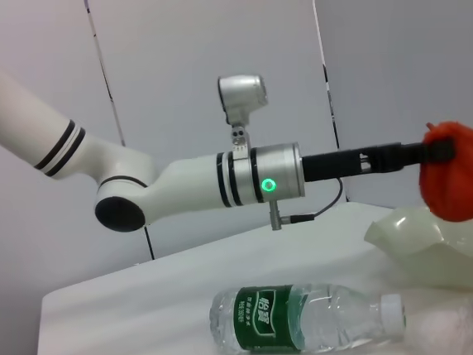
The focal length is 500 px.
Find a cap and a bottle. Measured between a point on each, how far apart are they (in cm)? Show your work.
Cap: pixel (392, 312), depth ≈ 42.5 cm
Bottle: pixel (298, 318), depth ≈ 43.9 cm
Gap across the image ≈ 7.8 cm
Depth gap = 43.9 - 42.5 = 1.4 cm
Distance = √(gap across the image² + depth gap²) = √(7.8² + 1.4²) = 7.9 cm
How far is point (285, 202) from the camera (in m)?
0.99
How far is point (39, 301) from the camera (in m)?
0.86
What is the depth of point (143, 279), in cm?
79.4
